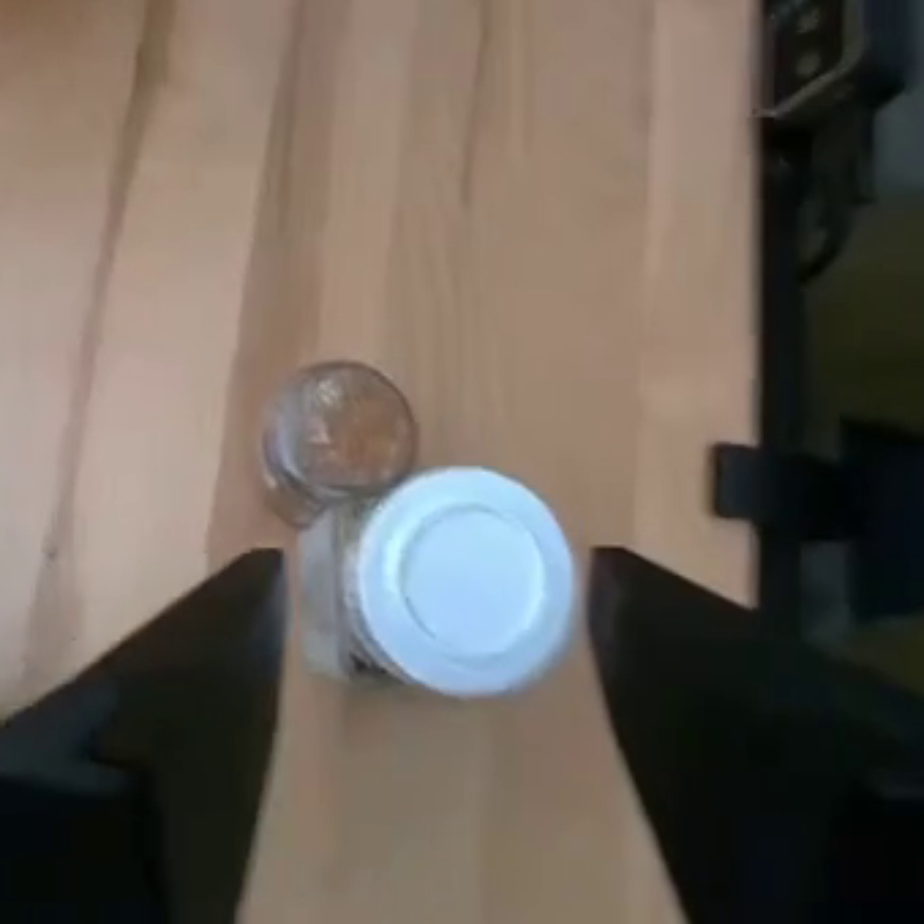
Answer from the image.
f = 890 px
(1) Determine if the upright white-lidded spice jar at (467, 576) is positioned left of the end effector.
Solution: Nope.
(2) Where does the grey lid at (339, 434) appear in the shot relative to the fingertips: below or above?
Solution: Above.
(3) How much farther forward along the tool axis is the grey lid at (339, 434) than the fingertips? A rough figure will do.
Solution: Approx. 5 inches.
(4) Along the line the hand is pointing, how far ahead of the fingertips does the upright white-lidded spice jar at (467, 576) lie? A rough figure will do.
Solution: Approx. 2 inches.
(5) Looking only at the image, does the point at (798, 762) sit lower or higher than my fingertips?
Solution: Lower.
